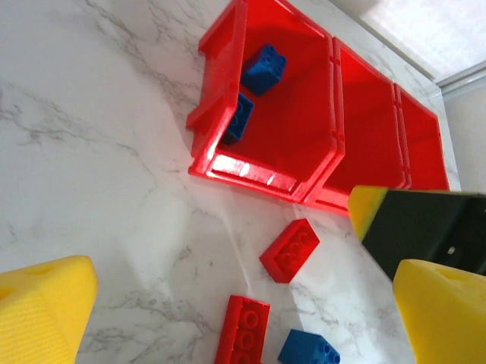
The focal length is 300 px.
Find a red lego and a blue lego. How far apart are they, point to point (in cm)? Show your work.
Red lego: at (291, 249), depth ≈ 29.0 cm
Blue lego: at (263, 68), depth ≈ 30.4 cm
Difference in the image plane ≈ 18.4 cm
Depth difference = 30.4 − 29.0 = 1.4 cm
Straight-line distance = √(difference in the image plane² + depth difference²) = √(18.4² + 1.4²) = 18.5 cm
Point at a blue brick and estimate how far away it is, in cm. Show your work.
Position in the image: (237, 127)
Edge pixels: (229, 144), (247, 98)
Apparent span = √((247 − 229)² + (144 − 98)²) = 49 px
Real span ≈ 5.0 cm
Distance from the camera = focal length × real span / apparent span = 300 × 5.0 / 49 = 30.6 cm
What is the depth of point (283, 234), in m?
0.303
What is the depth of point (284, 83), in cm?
35.1
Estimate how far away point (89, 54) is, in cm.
24.1
